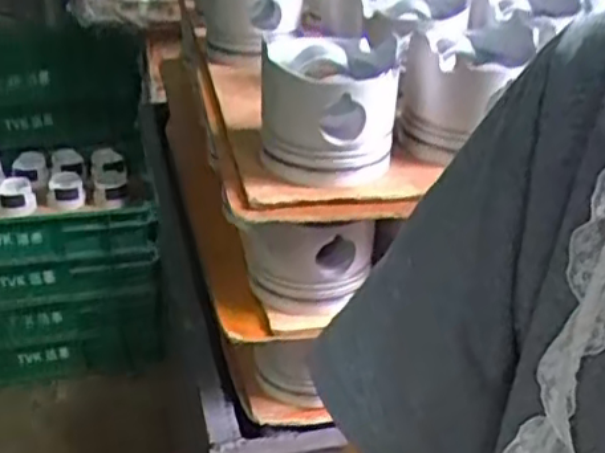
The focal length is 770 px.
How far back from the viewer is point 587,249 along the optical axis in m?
0.228

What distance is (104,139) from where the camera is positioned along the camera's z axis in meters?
1.600

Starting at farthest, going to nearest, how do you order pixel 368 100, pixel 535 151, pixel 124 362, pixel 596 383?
1. pixel 124 362
2. pixel 368 100
3. pixel 535 151
4. pixel 596 383

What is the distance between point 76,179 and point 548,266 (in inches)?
54.00

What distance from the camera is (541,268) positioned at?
0.803 ft

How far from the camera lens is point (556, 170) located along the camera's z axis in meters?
0.247

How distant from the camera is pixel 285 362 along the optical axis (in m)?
0.602

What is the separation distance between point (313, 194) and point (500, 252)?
0.250 meters

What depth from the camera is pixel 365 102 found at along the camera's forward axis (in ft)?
1.577

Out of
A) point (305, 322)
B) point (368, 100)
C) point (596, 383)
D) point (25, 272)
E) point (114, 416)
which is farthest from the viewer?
point (25, 272)

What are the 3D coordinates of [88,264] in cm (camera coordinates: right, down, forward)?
(-41.2, 7.3, 150.1)

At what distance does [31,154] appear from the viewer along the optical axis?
1.551 meters

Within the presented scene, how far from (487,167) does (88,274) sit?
133.3cm

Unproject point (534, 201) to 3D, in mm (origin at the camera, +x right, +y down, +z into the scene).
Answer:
(76, -8, 252)

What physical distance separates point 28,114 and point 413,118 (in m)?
1.225

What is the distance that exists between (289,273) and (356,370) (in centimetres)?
22.5

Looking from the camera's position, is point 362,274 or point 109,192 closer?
point 362,274

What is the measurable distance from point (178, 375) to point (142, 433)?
0.115 metres

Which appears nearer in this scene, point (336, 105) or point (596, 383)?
point (596, 383)

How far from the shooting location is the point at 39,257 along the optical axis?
4.790 ft

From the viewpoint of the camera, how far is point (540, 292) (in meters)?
0.241

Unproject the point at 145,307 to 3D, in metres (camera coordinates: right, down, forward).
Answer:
(-0.327, 0.170, 1.622)

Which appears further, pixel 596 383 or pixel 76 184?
pixel 76 184
